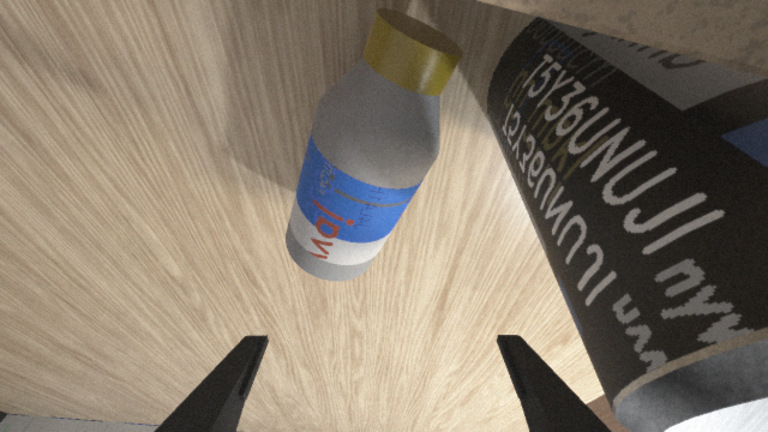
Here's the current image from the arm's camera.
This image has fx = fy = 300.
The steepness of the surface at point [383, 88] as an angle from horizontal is 36 deg.
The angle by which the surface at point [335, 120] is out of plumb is 37 deg.
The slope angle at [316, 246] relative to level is 21 deg.
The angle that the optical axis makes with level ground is 46 deg.
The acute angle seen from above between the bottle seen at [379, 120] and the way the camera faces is 18 deg.
